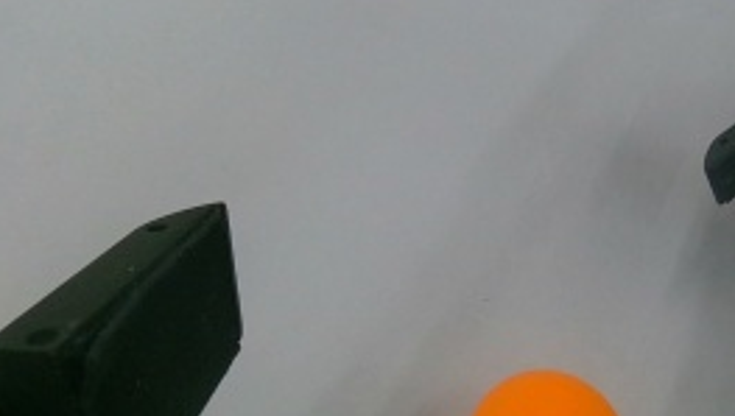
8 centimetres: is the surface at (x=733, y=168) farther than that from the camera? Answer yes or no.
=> Yes.
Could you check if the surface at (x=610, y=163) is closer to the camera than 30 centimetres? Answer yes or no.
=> Yes.
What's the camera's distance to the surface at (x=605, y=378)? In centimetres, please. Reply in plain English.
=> Along the camera's viewing axis, the surface at (x=605, y=378) is 18 centimetres out.
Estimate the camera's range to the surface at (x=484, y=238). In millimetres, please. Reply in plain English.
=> From the viewpoint of this photo, the surface at (x=484, y=238) is 212 millimetres away.
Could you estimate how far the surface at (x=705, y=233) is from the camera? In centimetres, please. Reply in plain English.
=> The camera is separated from the surface at (x=705, y=233) by 22 centimetres.
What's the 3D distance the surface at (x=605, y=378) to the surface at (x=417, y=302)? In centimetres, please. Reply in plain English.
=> The distance of the surface at (x=605, y=378) from the surface at (x=417, y=302) is about 6 centimetres.
